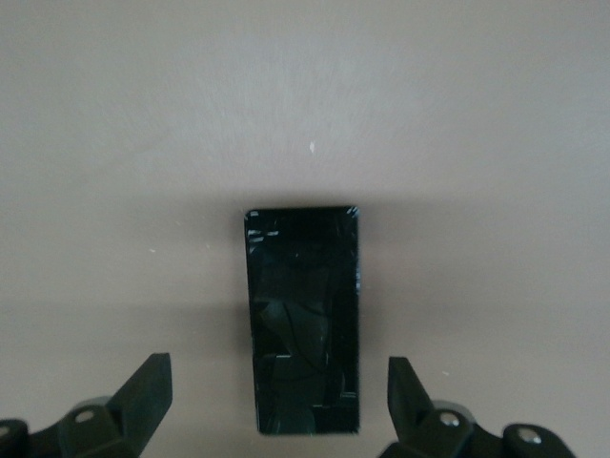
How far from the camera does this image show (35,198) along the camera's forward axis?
0.758ft

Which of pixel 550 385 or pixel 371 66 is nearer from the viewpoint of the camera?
pixel 371 66

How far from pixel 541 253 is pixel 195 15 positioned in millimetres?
261

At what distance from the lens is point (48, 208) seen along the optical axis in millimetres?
232

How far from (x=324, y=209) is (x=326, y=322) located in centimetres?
7.0

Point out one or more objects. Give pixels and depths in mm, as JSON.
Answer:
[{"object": "phone", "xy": [302, 314], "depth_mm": 227}]

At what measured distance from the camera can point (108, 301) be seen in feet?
0.80

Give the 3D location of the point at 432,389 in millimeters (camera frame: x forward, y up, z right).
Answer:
(255, -111, 87)

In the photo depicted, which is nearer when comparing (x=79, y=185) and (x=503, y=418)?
(x=79, y=185)

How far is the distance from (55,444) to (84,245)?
0.17 meters

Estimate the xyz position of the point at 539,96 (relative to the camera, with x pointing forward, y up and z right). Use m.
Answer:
(0.223, 0.081, 0.142)

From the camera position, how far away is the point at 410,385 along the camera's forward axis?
12.2 centimetres

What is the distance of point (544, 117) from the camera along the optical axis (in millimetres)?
225

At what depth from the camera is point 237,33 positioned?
0.22 meters

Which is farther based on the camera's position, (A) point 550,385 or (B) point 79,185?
(A) point 550,385

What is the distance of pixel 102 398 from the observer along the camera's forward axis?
0.807ft

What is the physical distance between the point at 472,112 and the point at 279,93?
11.8 centimetres

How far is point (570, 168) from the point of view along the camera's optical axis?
23.0 centimetres
